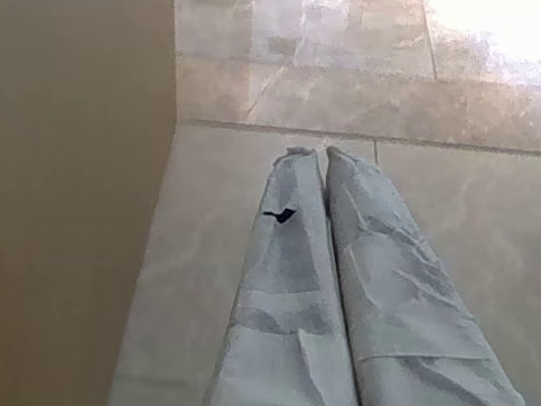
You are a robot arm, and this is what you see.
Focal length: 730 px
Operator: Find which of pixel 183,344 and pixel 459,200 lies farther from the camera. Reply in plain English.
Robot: From the camera's viewpoint, the farther of pixel 183,344 and pixel 459,200 is pixel 459,200.
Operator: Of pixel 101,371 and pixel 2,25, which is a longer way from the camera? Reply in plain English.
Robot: Of pixel 101,371 and pixel 2,25, the more distant from the viewpoint is pixel 101,371.
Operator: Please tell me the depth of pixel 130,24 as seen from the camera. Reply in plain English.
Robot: In this image, the depth of pixel 130,24 is roughly 98.3 cm.
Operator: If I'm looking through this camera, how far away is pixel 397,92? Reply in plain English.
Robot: The z-distance from the camera to pixel 397,92 is 164.1 cm.
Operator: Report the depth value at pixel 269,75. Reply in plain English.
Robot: Along the camera's viewing axis, pixel 269,75 is 165.3 cm out.
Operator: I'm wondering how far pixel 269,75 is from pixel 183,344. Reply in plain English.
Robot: The distance of pixel 183,344 from pixel 269,75 is about 75.7 cm.
